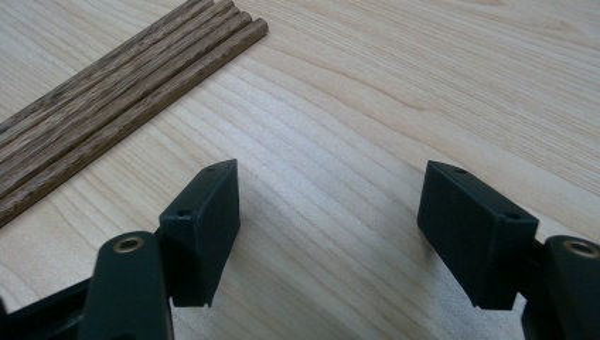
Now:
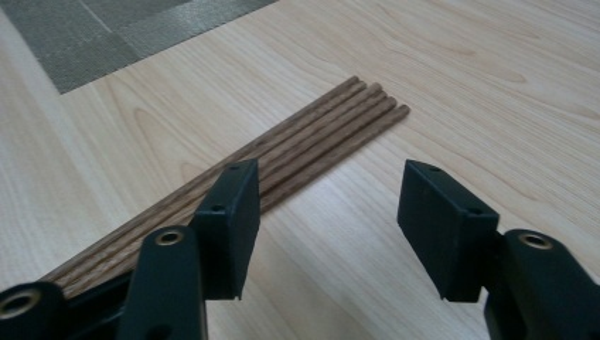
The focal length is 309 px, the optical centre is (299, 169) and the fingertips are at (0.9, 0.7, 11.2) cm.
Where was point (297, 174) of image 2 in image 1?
[104, 128]
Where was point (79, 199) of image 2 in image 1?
out of view
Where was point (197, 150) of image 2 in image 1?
out of view
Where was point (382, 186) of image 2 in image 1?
[228, 125]
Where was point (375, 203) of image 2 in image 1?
[217, 148]
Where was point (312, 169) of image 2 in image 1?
[125, 117]
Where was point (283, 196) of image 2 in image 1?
[81, 159]
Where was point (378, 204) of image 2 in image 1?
[220, 149]
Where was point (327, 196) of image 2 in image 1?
[150, 149]
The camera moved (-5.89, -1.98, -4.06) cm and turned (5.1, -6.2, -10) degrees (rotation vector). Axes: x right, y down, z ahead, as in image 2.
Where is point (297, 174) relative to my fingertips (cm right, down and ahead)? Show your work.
Same point in image 1: (104, 128)
Lens distortion: small
Corrected for the turn = (104, 128) rotated by (-5.1, 6.2, 10) degrees = (157, 129)
Parallax in x = 157 - 297 = -140 px
Pixels from centre = 157 - 299 = -142 px
Depth = (focal length * move right - pixels from centre * move ahead) / parallax = (309 * (-5.89) - (-142) * (-4.06)) / (-140) = (-1820.01 - 576.52) / (-140) = -2396.53 / (-140) = 17.1 cm
Right of the camera = (x - centre x) * depth / focal length = (297 - 299) * 17.1 / 309 = -0.1 cm
Down from the camera = (y - centre y) * depth / focal length = (174 - 169) * 17.1 / 309 = 0.3 cm
Offset = (right, down, depth) - fingertips = (-0.1, 0.3, 17.1) - (0.9, 0.7, 11.2) = (-1.0, -0.4, 5.9) cm
Would the fingertips close on that exact spot? no
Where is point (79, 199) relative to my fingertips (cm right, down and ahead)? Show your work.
Same point in image 1: out of view, so can't triangulate
Depth ~ 16.2 cm
Right of the camera = (x - centre x) * depth / focal length = (79 - 299) * 16.2 / 309 = -11.5 cm
Down from the camera = (y - centre y) * depth / focal length = (199 - 169) * 16.2 / 309 = 1.6 cm
Offset = (right, down, depth) - fingertips = (-11.5, 1.6, 16.2) - (0.9, 0.7, 11.2) = (-12.4, 0.9, 5.0) cm
Would the fingertips close on that exact spot? no
